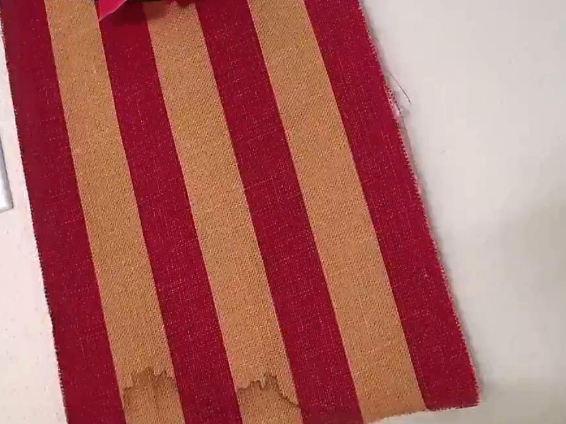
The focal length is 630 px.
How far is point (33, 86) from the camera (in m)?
0.610
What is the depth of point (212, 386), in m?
0.545
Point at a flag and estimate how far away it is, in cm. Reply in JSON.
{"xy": [248, 290], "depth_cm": 55.1}
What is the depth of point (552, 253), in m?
0.510
